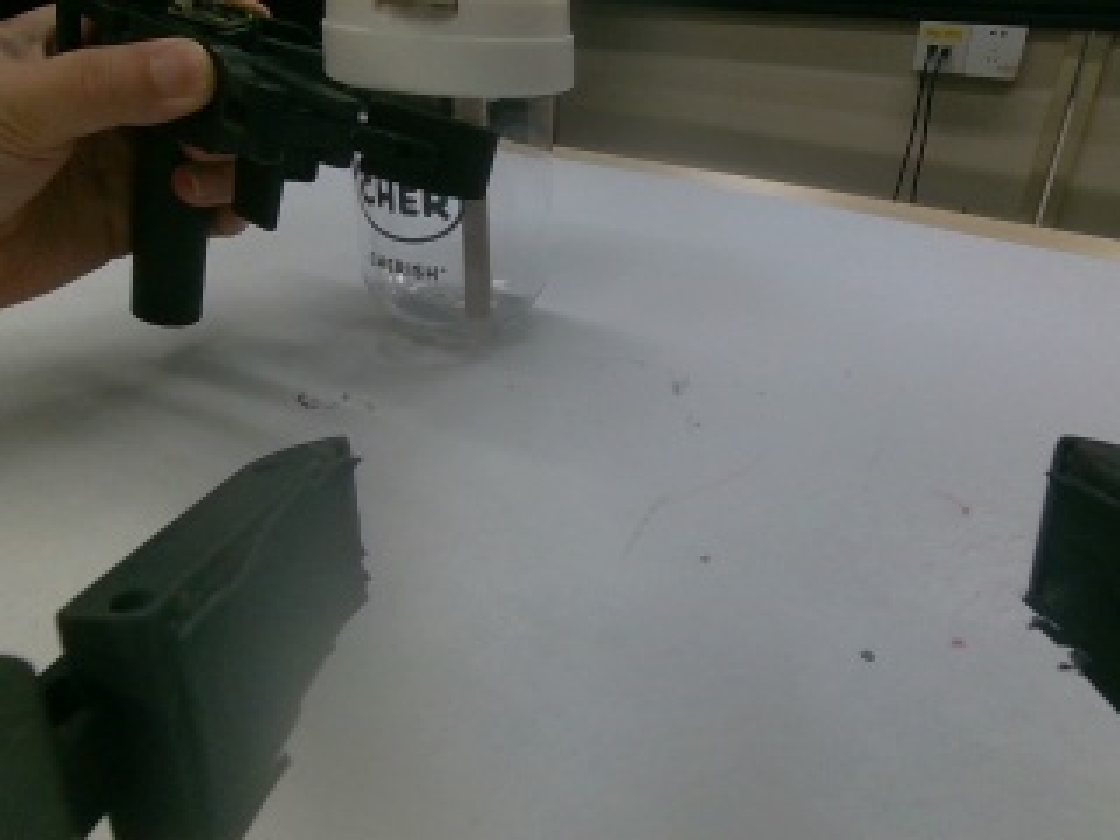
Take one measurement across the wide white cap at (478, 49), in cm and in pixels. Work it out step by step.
Actual size ≈ 7.7 cm
Edge pixels: (323, 49), (572, 49)
Apparent size = 572 - 323 = 249 px
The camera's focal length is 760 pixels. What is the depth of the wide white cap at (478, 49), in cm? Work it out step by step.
Depth = focal length * actual size / apparent size = 760 * 7.7 / 249 = 23.5 cm
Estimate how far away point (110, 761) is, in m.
0.06
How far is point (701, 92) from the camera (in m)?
1.54
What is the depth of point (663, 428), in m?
0.25
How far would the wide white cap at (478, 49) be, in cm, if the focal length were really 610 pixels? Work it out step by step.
Depth = focal length * actual size / apparent size = 610 * 7.7 / 249 = 18.9 cm
